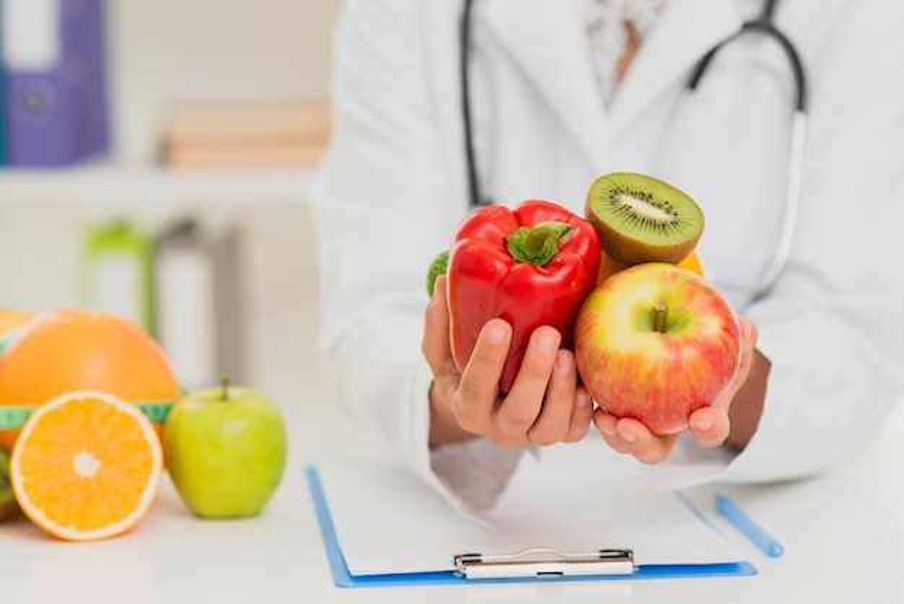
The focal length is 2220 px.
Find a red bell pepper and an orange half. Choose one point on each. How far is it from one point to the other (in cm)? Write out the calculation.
Red bell pepper: at (519, 275), depth ~ 104.7 cm
Orange half: at (87, 466), depth ~ 117.7 cm
Offset in the image plane ~ 24.6 cm
Depth offset = 117.7 - 104.7 = 13.0 cm
Distance = sqrt(offset in the image plane**2 + depth offset**2) = sqrt(24.6**2 + 13.0**2) = 27.8 cm
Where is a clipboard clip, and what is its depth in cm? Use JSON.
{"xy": [545, 564], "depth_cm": 111.3}
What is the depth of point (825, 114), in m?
1.45
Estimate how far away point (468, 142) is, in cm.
150.9
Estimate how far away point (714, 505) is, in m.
1.27
